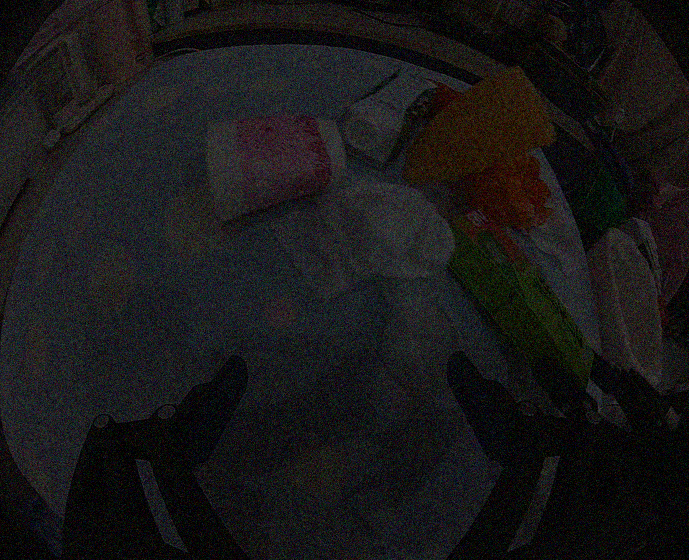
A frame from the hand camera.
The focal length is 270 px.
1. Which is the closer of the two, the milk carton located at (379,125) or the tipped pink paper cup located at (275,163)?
The tipped pink paper cup.
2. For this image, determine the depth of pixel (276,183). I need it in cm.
14.0cm.
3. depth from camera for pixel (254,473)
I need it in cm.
11.1cm.
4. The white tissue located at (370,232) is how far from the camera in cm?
12.7cm.
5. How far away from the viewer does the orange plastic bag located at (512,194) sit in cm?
15.3cm.
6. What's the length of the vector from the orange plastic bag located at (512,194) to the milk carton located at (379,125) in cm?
10.6cm.
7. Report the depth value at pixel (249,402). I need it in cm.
12.7cm.
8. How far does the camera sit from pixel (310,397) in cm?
13.4cm.
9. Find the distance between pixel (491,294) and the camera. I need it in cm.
15.3cm.
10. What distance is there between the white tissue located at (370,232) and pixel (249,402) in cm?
11.1cm.
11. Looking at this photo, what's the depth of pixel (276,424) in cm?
12.5cm.
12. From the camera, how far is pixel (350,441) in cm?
12.7cm.
